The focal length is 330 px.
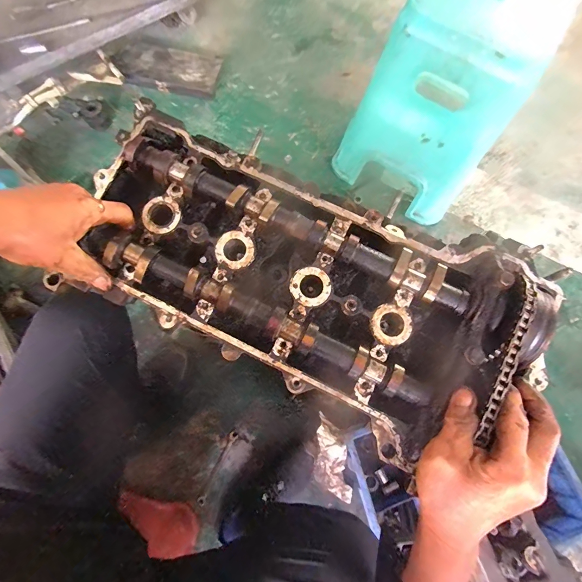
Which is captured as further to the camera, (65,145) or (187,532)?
(65,145)

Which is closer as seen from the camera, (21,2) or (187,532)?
(187,532)

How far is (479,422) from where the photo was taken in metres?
0.263

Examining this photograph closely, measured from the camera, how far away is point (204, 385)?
2.668ft

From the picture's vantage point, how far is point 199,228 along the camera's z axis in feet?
1.145

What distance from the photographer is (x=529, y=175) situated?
3.314 ft

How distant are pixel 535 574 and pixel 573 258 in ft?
2.716

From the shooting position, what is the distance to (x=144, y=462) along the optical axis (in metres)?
0.737

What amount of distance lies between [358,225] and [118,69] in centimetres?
106.4

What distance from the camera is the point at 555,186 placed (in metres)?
1.035

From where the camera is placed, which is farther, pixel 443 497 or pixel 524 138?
pixel 524 138

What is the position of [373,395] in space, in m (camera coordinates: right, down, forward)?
(0.078, 0.099, 0.319)

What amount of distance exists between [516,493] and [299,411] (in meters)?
0.588

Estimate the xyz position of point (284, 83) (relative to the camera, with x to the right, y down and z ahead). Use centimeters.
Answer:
(-2.2, -71.1, 111.1)

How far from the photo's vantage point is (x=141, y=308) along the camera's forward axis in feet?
2.772

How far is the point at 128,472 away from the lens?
28.47 inches

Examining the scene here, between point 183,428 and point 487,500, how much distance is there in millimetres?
679

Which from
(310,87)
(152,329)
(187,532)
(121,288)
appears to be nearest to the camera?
(121,288)

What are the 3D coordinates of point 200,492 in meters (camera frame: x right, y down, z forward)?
(-0.198, 0.437, 0.738)

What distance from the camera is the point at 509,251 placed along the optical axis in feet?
1.077

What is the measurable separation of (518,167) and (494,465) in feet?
3.542

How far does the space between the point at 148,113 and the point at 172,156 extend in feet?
0.239

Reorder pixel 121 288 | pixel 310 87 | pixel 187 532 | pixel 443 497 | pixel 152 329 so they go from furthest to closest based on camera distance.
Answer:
pixel 310 87 > pixel 152 329 > pixel 187 532 > pixel 121 288 > pixel 443 497
